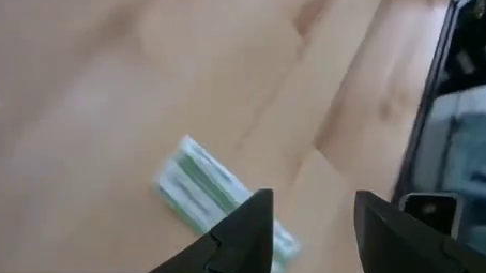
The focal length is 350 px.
**how much to nudge the hand left or right for the narrow green-white strip sachet located at (201, 188)**
left: 5.0 cm

**fingertips to the narrow green-white strip sachet located at (201, 188), forward component along the approach axis only?**
5.9 cm

